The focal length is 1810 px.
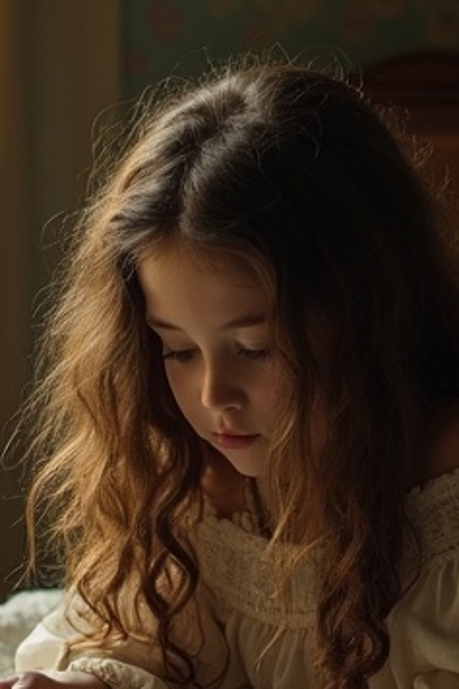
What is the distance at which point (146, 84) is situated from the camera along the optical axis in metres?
3.26

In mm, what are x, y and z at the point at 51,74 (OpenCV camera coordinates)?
(-313, -472, 3187)

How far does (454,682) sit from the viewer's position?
4.42 ft

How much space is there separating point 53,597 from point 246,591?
570 mm

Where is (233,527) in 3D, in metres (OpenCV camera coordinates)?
(0.00, 0.16, 1.60)

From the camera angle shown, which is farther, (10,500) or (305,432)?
(10,500)

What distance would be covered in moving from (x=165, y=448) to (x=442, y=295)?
302 millimetres

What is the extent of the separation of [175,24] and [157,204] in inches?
71.2

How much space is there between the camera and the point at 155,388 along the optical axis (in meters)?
1.64

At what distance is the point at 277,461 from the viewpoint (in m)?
1.47

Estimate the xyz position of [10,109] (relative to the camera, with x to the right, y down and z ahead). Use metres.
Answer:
(-0.37, -0.40, 3.06)

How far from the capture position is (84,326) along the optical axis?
1.65 metres

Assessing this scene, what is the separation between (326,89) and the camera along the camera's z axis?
1541 millimetres

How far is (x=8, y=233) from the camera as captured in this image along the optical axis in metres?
3.05

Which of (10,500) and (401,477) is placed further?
(10,500)

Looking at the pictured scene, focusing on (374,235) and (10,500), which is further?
(10,500)

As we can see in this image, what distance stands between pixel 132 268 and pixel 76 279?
0.15 meters

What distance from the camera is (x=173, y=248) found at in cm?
148

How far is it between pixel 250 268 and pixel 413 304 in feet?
0.50

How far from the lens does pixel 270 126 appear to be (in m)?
1.49

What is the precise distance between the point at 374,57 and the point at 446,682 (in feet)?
6.89
